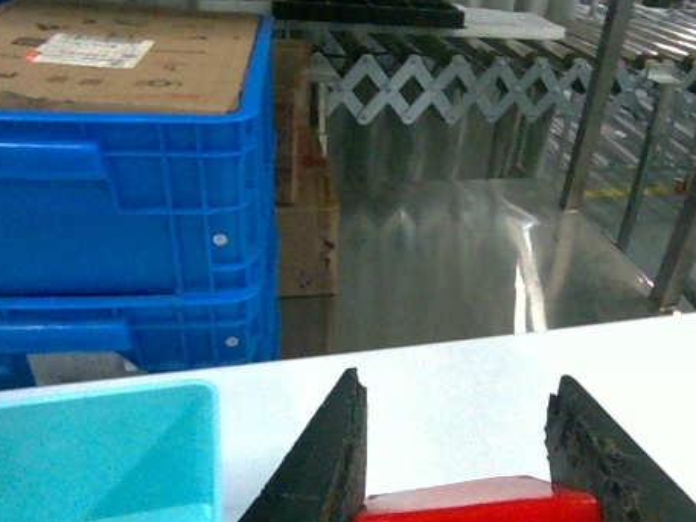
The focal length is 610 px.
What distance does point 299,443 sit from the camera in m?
0.081

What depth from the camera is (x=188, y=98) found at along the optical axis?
0.512 m

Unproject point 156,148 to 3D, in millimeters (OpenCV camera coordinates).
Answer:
(-141, -83, 461)

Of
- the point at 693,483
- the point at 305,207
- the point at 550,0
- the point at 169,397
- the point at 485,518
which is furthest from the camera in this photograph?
the point at 550,0

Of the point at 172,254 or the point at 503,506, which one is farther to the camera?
the point at 172,254

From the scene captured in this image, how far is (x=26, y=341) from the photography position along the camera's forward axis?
521mm

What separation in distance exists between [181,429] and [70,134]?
0.227 metres

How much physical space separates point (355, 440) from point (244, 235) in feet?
1.466

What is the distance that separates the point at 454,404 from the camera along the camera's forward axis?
1.647ft

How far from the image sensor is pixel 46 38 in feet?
2.120

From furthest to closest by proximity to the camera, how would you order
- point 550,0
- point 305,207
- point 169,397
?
point 550,0 > point 305,207 > point 169,397

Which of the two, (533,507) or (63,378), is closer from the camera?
(533,507)

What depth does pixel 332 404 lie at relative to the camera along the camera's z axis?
0.288 feet

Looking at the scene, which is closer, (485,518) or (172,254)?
(485,518)

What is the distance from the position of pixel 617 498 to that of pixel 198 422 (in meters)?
0.332

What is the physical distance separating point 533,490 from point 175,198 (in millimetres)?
440

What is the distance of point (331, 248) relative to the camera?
1017 millimetres

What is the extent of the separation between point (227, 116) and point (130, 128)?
69mm

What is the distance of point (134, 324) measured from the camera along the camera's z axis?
1.760ft

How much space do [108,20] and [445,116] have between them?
0.900m

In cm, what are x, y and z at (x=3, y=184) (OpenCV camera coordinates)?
(-25.2, -5.6, 46.9)

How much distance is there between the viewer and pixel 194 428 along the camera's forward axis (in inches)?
14.78

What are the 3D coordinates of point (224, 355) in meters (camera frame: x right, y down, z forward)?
(-0.112, 0.086, 0.569)
